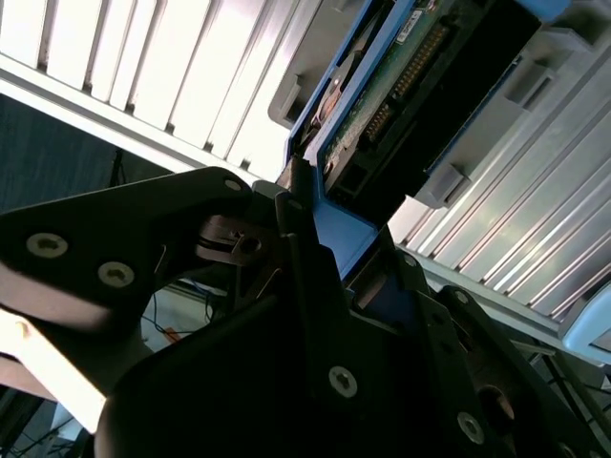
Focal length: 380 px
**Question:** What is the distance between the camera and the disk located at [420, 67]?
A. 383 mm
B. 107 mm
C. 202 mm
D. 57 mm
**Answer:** B

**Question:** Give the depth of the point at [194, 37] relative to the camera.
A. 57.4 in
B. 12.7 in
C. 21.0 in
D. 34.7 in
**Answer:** B

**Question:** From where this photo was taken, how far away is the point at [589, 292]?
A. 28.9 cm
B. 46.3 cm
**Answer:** B

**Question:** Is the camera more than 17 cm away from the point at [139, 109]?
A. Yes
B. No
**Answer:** A

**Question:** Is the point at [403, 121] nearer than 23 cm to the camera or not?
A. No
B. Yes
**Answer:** B

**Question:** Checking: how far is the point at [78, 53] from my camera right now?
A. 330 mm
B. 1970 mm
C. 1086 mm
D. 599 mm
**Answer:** A

